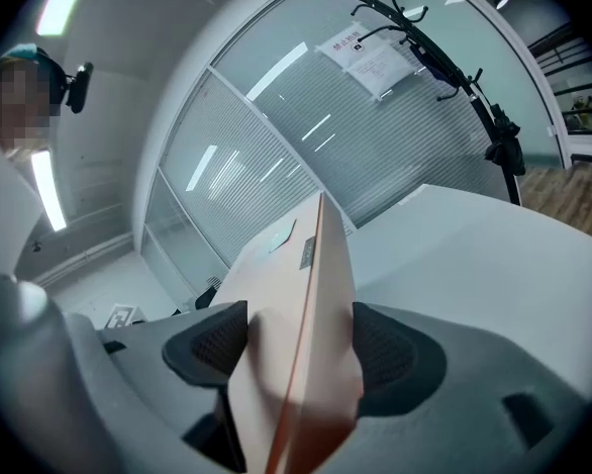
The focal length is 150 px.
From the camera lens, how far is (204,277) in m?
1.576

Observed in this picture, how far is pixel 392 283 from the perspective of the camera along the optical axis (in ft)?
1.152

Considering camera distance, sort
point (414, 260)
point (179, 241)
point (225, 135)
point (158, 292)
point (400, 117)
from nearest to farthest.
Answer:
point (414, 260)
point (400, 117)
point (225, 135)
point (179, 241)
point (158, 292)

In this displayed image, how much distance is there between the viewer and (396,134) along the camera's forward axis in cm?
60.6

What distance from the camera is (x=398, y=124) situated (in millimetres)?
580

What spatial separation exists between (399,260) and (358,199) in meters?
0.498

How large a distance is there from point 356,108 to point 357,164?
0.302 meters

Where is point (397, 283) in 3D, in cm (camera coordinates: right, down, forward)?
(25.6, 11.9, 33.8)

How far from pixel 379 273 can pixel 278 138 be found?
0.843 meters

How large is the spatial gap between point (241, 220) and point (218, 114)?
31.94 inches

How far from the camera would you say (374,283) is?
40.5cm

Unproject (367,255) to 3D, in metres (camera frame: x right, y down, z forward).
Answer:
(0.275, 0.072, 0.558)

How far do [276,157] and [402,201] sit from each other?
0.751 metres

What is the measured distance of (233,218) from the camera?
1117 millimetres

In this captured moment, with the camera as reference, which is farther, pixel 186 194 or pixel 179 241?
pixel 179 241

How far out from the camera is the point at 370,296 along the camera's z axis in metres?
0.374

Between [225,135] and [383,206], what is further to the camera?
[225,135]

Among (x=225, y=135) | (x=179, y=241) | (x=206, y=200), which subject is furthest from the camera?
(x=179, y=241)

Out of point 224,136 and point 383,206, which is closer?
point 383,206

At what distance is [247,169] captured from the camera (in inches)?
36.75

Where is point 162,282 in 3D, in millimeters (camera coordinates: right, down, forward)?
(-2443, 867, 2205)

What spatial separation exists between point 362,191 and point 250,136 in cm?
76.9

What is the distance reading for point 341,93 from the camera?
0.598m
